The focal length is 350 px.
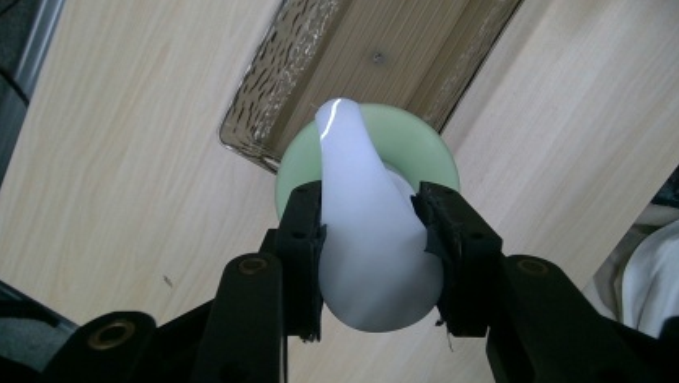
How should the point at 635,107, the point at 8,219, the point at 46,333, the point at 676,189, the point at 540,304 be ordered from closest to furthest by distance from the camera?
1. the point at 540,304
2. the point at 635,107
3. the point at 676,189
4. the point at 8,219
5. the point at 46,333

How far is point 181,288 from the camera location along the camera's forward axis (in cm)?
39.6

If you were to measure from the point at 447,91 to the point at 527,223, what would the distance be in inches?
5.93

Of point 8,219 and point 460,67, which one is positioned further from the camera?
point 8,219

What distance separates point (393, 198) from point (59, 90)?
0.428 metres

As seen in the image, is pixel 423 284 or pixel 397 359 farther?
pixel 397 359

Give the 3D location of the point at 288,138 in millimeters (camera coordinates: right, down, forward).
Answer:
(-51, -53, 353)

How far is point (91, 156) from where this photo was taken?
1.243 feet

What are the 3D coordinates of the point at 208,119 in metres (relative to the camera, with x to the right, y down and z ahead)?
(-0.133, -0.074, 0.360)

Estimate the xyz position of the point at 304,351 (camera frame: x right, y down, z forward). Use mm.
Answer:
(-39, 179, 393)

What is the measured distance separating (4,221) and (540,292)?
1.774ft

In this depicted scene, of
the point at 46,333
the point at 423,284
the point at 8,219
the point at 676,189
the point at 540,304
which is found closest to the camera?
the point at 540,304

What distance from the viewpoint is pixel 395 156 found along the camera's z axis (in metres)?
0.154

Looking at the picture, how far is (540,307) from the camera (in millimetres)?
62

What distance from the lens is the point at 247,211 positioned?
37.2 centimetres

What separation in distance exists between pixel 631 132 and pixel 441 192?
1.049 feet

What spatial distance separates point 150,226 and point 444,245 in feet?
1.249

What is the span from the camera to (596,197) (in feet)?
1.093

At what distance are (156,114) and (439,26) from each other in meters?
0.292

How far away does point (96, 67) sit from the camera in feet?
1.186

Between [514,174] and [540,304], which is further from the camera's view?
[514,174]

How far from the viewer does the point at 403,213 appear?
0.092 m

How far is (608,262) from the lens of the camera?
1.253 ft
